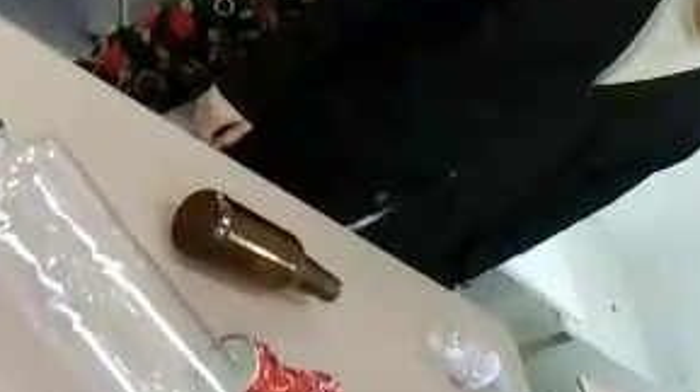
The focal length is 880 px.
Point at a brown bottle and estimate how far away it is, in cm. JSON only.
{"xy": [224, 233], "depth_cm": 65.1}
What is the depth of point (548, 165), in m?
1.072
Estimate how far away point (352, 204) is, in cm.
110.0
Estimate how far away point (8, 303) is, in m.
0.485
